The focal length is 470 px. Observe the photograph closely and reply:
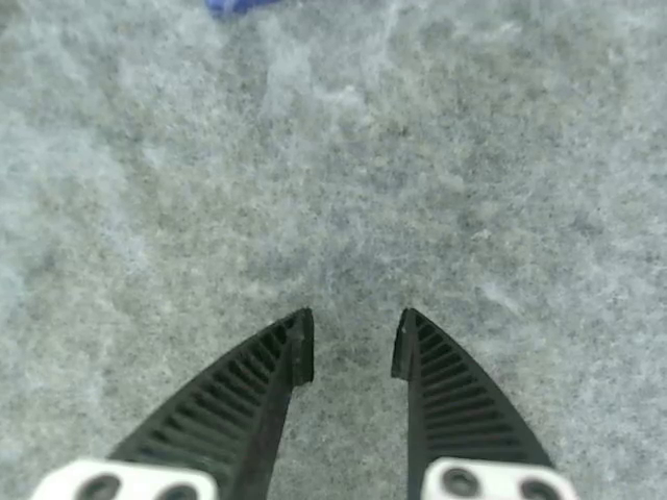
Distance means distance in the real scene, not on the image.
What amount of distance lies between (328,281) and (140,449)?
0.066 meters

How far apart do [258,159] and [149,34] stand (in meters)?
0.042

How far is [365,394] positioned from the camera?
13.6 cm

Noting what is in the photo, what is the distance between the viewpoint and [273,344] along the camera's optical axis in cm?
11.3

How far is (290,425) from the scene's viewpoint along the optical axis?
0.132 m

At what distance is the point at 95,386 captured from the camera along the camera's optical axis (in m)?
0.125

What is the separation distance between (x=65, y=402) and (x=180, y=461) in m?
0.064

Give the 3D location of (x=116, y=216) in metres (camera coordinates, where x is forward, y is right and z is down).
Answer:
(0.124, -0.055, -0.007)

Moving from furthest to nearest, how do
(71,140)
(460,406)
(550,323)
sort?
(550,323) > (71,140) > (460,406)

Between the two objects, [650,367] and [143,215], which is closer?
[143,215]

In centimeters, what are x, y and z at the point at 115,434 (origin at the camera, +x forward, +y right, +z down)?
(12.6, -5.6, 5.0)

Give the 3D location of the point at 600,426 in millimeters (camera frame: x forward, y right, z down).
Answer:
(148, 85, 57)

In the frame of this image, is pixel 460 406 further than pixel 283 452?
No

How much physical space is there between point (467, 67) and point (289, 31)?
0.170 feet

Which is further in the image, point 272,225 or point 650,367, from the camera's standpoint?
point 650,367

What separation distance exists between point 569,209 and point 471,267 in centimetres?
3.5

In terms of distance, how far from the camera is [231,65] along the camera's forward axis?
127 millimetres

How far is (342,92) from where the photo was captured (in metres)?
0.131

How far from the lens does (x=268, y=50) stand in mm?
128

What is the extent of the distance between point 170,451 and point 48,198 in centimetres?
7.7

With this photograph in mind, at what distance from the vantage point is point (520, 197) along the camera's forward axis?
14.1cm

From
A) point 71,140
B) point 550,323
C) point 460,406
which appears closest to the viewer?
point 460,406

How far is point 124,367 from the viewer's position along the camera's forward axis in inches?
4.94
